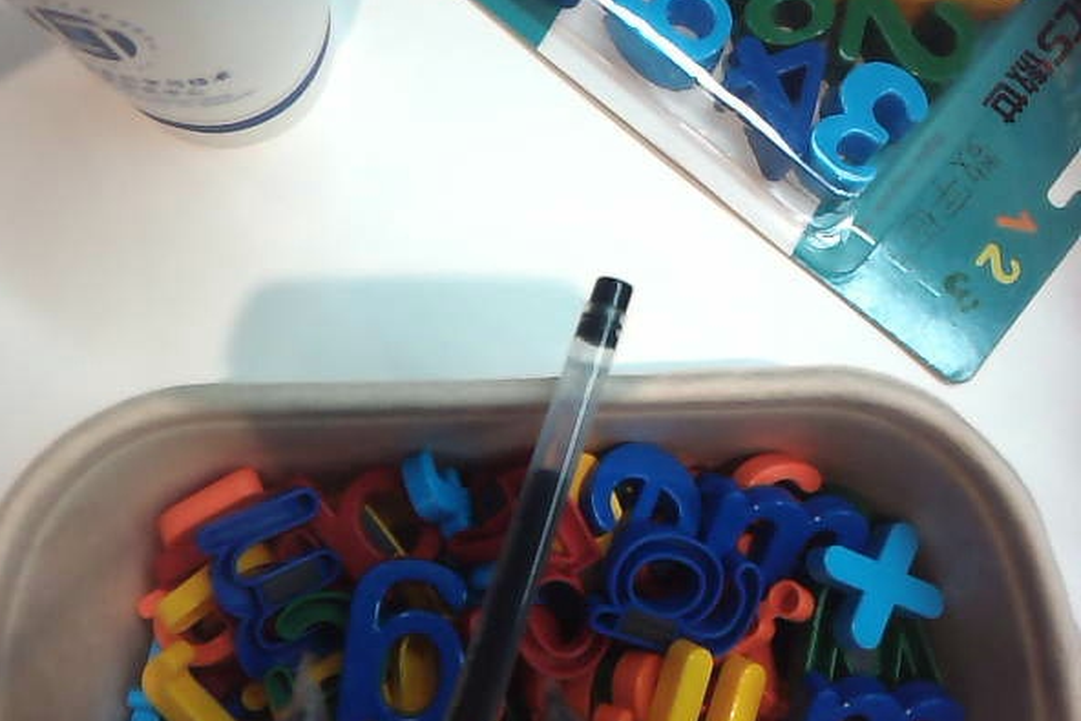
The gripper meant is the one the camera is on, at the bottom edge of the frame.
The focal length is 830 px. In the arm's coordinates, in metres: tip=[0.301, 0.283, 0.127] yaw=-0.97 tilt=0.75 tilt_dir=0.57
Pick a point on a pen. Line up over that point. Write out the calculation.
Pen: pixel (524, 559)
Going straight down, the gripper lands at: (453, 647)
Error right in the image: about 0.013 m
Error up in the image: about 0.017 m
Image right, in the arm's axes = (cos(yaw), sin(yaw)) = (cos(-0.97), sin(-0.97)) = (0.565, -0.825)
Image up, in the arm's axes = (-sin(yaw), cos(yaw)) = (0.825, 0.565)
Move = error right * image right + error up * image up = 0.013 * (0.565, -0.825) + 0.017 * (0.825, 0.565) = (0.021, -0.001) m
Target = tip + move = (0.301, 0.283) + (0.021, -0.001) = (0.322, 0.282) m
Distance to move = sqrt(0.021^2 + (-0.001)^2) = 0.021 m
Lined up already (within 0.02 m)? 0.021 >= 0.02, so no
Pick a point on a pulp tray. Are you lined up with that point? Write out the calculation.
Pulp tray: pixel (61, 497)
Going straight down, the gripper lands at: (453, 647)
Error right in the image: about -0.068 m
Error up in the image: about 0.026 m
Image right, in the arm's axes = (cos(yaw), sin(yaw)) = (cos(-0.97), sin(-0.97)) = (0.565, -0.825)
Image up, in the arm's axes = (-sin(yaw), cos(yaw)) = (0.825, 0.565)
Move = error right * image right + error up * image up = -0.068 * (0.565, -0.825) + 0.026 * (0.825, 0.565) = (-0.017, 0.071) m
Target = tip + move = (0.301, 0.283) + (-0.017, 0.071) = (0.284, 0.354) m
Distance to move = sqrt((-0.017)^2 + 0.071^2) = 0.073 m
Lined up (within 0.02 m)? 0.073 >= 0.02, so no
